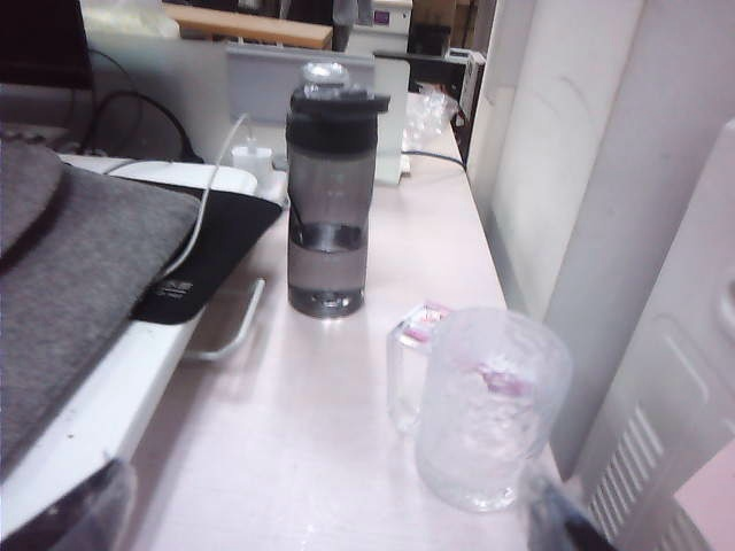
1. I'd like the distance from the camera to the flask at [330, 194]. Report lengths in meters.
About 0.409 meters from the camera.
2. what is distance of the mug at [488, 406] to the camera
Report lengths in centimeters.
Roughly 27.6 centimeters.
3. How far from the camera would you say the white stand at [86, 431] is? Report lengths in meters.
It's 0.267 meters away.
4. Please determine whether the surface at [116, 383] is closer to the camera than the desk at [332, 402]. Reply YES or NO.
YES
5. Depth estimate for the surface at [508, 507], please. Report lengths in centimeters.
Close to 30.9 centimeters.
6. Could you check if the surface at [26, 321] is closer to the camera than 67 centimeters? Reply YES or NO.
YES
